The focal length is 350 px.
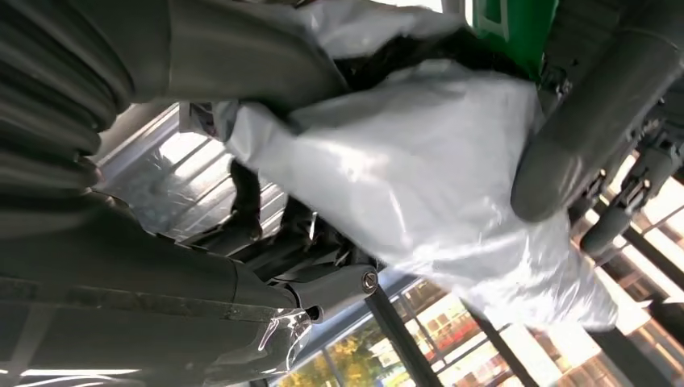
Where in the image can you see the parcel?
[419,176]

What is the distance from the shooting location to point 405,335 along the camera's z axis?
299.5 centimetres

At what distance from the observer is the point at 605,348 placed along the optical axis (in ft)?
8.100

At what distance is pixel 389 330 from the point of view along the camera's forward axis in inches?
120.23

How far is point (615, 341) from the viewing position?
2.449m

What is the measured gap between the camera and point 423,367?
112.54 inches
